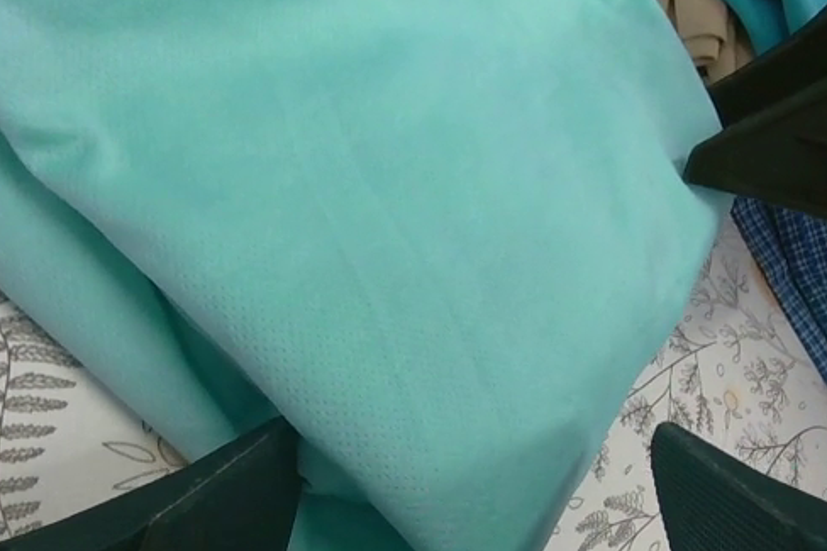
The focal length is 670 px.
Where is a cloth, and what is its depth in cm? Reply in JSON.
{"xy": [355, 194], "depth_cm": 15.1}
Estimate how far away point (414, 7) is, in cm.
18.8
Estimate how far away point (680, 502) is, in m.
0.126
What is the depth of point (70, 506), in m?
0.131
